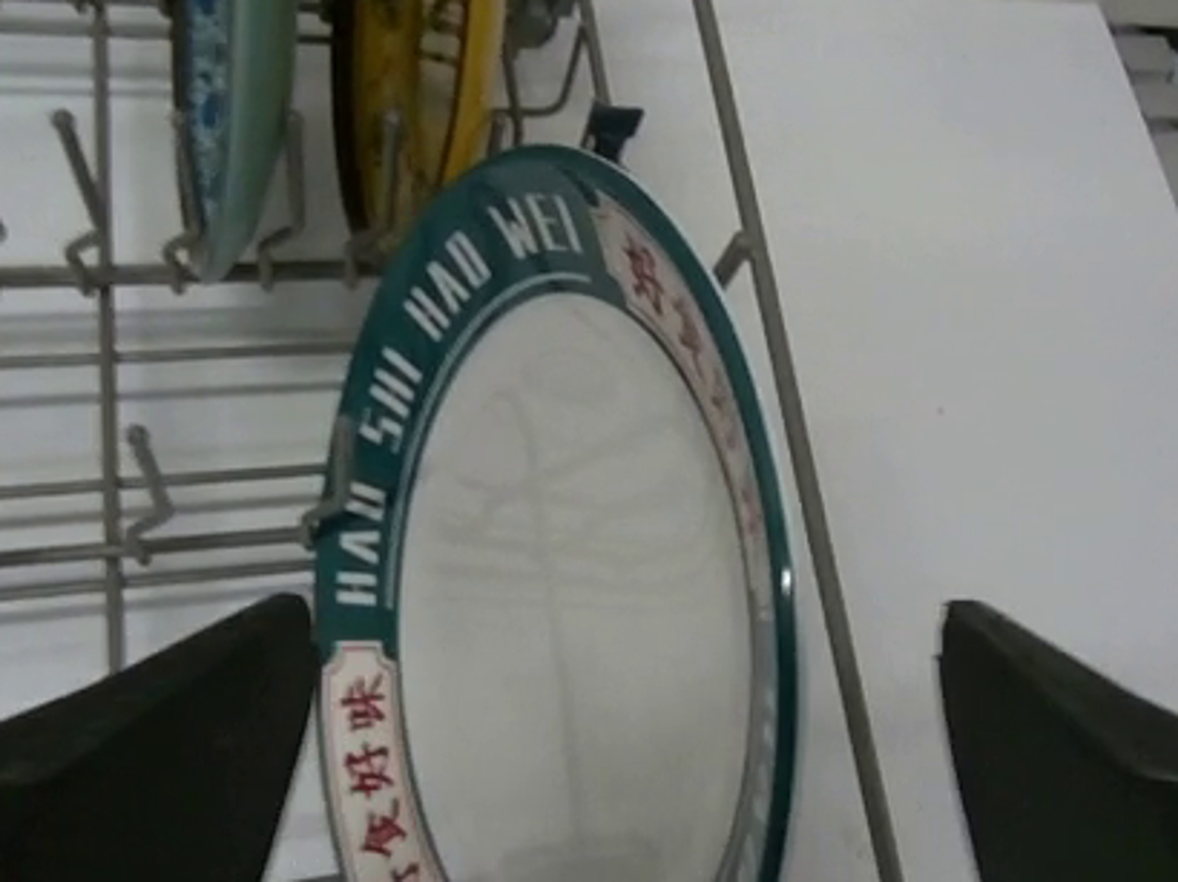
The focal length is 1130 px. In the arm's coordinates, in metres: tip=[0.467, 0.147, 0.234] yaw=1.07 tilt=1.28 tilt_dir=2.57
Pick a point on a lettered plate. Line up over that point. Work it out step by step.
Lettered plate: at (561, 728)
Spot straight below the gripper: (528, 756)
Error right in the image: about 0.005 m
Error up in the image: about 0.005 m
Image right, in the arm's axes = (cos(yaw), sin(yaw)) = (cos(1.07), sin(1.07)) = (0.480, 0.877)
Image up, in the arm's axes = (-sin(yaw), cos(yaw)) = (-0.877, 0.480)
Move = error right * image right + error up * image up = 0.005 * (0.480, 0.877) + 0.005 * (-0.877, 0.480) = (-0.002, 0.007) m
Target = tip + move = (0.467, 0.147) + (-0.002, 0.007) = (0.465, 0.154) m
Length of the move = sqrt((-0.002)^2 + 0.007^2) = 0.007 m
Already lined up (within 0.02 m)? 0.007 < 0.02, so yes
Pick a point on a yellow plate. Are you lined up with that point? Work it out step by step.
Yellow plate: at (420, 4)
Spot straight below the gripper: (528, 756)
Error right in the image: about -0.043 m
Error up in the image: about 0.223 m
Image right, in the arm's axes = (cos(yaw), sin(yaw)) = (cos(1.07), sin(1.07)) = (0.480, 0.877)
Image up, in the arm's axes = (-sin(yaw), cos(yaw)) = (-0.877, 0.480)
Move = error right * image right + error up * image up = -0.043 * (0.480, 0.877) + 0.223 * (-0.877, 0.480) = (-0.216, 0.069) m
Target = tip + move = (0.467, 0.147) + (-0.216, 0.069) = (0.251, 0.216) m
Length of the move = sqrt((-0.216)^2 + 0.069^2) = 0.227 m
Lined up (within 0.02 m)? 0.227 >= 0.02, so no
